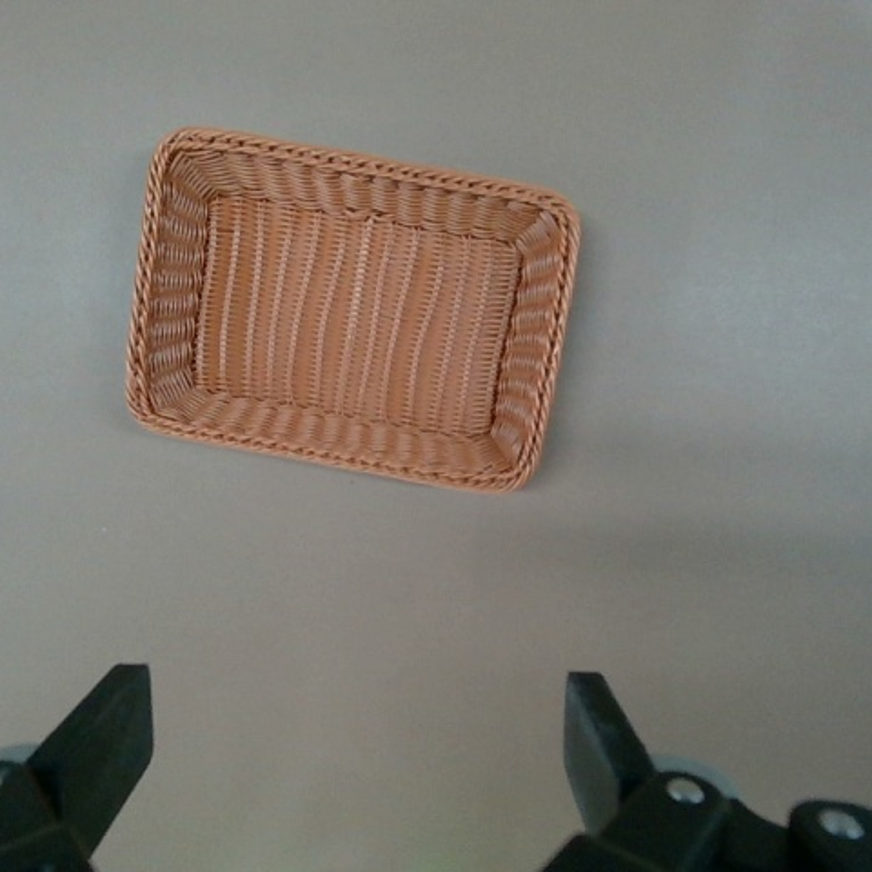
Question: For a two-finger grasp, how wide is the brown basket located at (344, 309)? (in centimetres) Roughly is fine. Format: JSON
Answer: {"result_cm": 24}

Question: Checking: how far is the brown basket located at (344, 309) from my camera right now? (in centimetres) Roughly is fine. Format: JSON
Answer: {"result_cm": 62}

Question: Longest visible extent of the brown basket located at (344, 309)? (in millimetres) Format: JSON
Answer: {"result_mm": 346}

